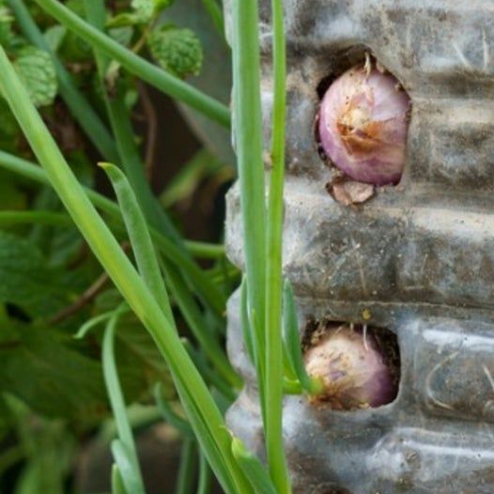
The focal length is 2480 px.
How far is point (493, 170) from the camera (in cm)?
61.0
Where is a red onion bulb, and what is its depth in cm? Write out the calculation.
Pixel: (365, 125)
Edges: (358, 67), (373, 185)
Span in the image = √((373 − 358)² + (185 − 67)²) = 119 px
Actual span ≈ 3.0 cm
Distance = focal length × actual span / span in the image = 2480 × 3.0 / 119 = 62.5 cm
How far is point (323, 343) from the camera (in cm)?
63.6
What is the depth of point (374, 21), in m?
0.617
